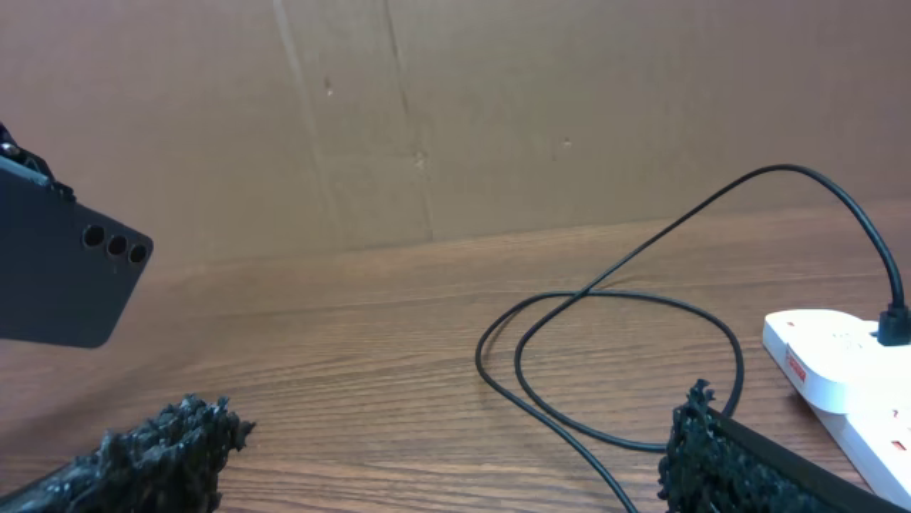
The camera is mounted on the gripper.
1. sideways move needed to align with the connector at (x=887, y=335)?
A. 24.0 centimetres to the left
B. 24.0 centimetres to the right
B
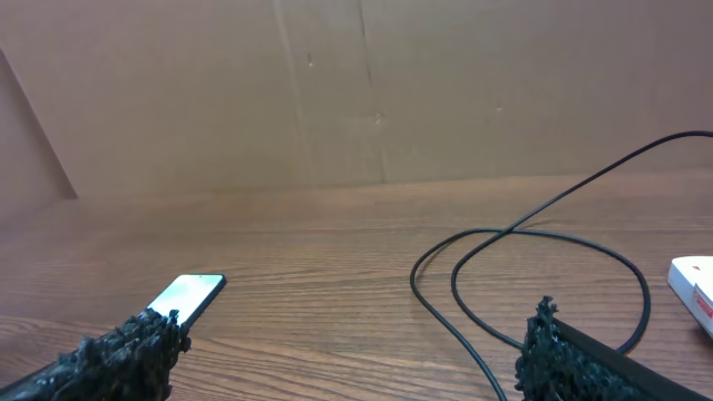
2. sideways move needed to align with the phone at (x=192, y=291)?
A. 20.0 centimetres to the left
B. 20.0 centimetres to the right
A
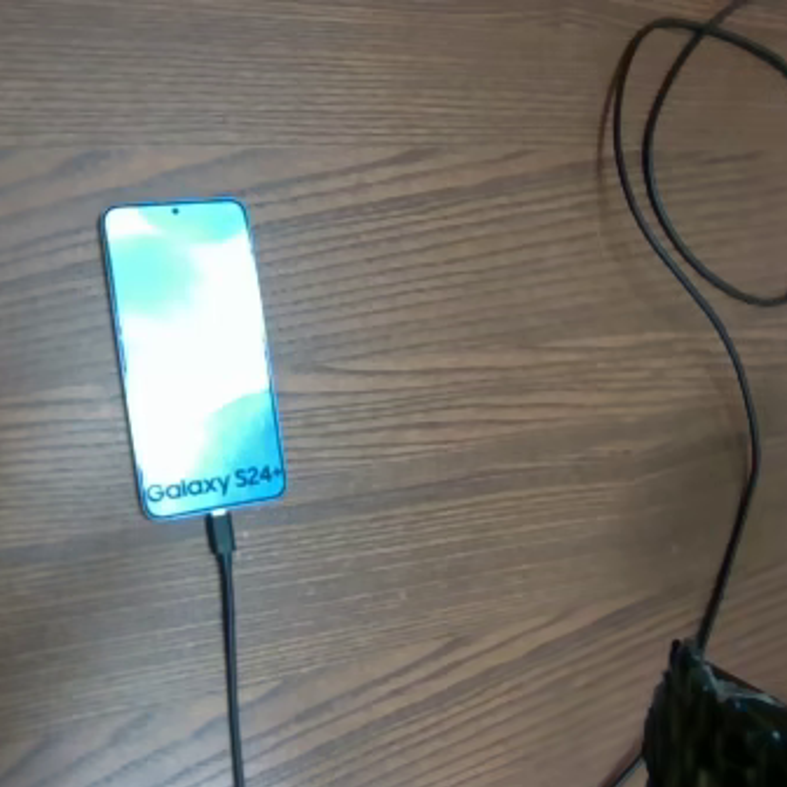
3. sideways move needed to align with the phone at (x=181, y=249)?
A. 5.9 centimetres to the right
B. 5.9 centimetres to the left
B
